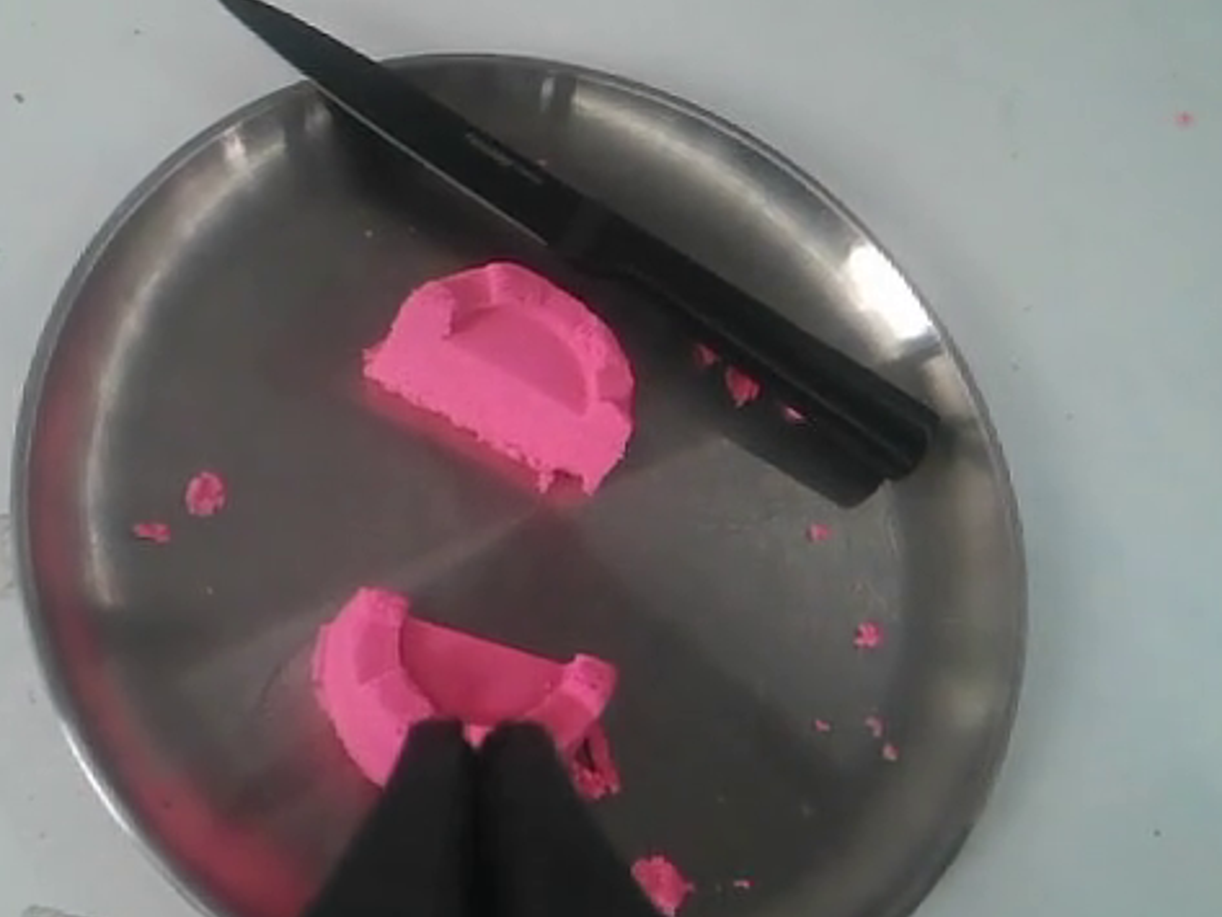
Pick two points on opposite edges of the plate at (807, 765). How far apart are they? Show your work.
Real size ≈ 27.1 cm
Edge pixels: (15, 459), (1024, 576)
Size in the image = √((1024 − 15)² + (576 − 459)²) = 1016 px
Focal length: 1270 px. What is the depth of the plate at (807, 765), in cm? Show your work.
Depth = focal length × real size / size in the image = 1270 × 27.1 / 1016 = 33.9 cm
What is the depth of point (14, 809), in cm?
27.9
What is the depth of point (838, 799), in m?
0.328
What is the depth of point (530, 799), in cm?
9.8
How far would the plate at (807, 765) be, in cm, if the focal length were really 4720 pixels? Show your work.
Depth = focal length × real size / size in the image = 4720 × 27.1 / 1016 = 125.9 cm
